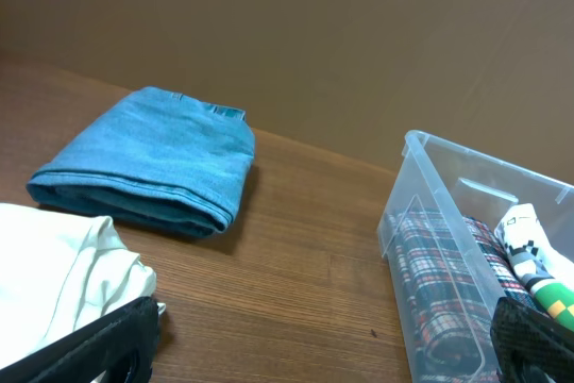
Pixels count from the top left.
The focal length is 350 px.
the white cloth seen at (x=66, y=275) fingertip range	17.7 cm.
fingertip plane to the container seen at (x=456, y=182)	34.6 cm.
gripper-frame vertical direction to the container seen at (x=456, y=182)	Down.
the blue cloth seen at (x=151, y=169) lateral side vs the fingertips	Left.
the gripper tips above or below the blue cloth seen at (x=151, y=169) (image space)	Below.
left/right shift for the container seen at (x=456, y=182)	16.9 cm right.
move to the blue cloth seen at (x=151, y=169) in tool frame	17.0 cm left, 5.3 cm down, 23.4 cm forward.
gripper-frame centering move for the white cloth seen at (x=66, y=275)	14.8 cm left, 5.5 cm down.
